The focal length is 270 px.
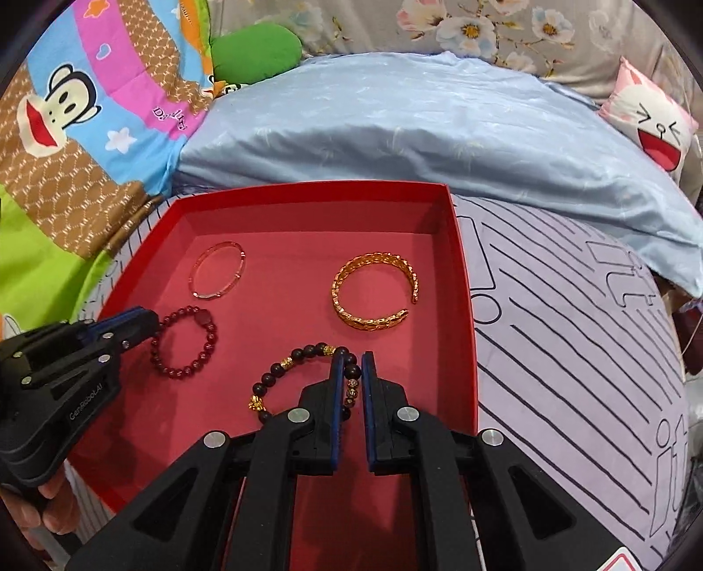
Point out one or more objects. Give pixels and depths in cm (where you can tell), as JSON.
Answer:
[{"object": "red bracelet", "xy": [211, 338]}, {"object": "lavender striped sheet", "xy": [571, 330], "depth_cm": 14.4}]

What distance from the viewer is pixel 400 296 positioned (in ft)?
0.58

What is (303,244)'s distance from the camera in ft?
0.70

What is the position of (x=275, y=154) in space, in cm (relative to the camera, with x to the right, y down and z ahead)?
(-10.4, -19.0, 32.1)

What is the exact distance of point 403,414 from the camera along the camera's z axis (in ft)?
0.24

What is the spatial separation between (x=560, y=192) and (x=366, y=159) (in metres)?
0.26

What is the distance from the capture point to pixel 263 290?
0.19 meters

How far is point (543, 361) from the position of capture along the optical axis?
13.6 centimetres

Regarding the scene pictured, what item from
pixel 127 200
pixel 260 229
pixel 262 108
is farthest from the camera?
pixel 262 108

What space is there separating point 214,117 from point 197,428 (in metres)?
0.55

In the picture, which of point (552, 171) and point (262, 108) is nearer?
point (552, 171)

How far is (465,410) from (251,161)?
0.38 m

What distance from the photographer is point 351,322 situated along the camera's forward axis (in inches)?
6.44

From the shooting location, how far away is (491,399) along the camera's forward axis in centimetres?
13.0

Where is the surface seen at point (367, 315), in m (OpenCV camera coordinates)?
(0.009, 0.012, 0.170)

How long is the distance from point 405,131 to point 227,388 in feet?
1.02

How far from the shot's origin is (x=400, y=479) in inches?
4.38

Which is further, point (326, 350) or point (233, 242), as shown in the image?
point (233, 242)
